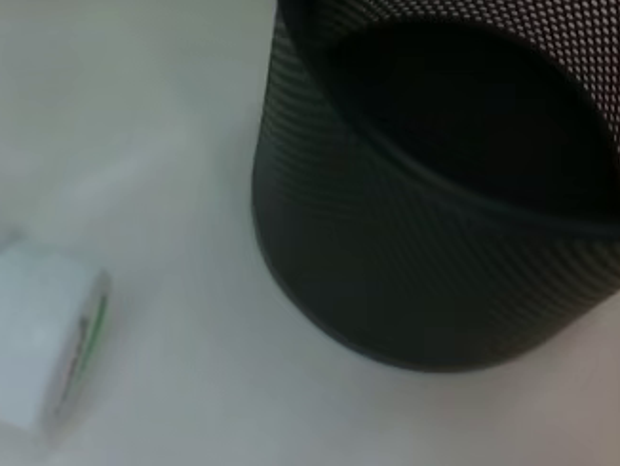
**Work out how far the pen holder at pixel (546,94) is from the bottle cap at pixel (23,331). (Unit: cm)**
Approximately 13.0 cm

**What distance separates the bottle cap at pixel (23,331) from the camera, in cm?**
Approximately 19.2 cm

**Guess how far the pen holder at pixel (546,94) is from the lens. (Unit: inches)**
Approximately 10.2 in

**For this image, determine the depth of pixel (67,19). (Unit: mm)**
Approximately 259 mm

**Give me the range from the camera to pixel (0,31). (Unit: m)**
Approximately 0.257 m

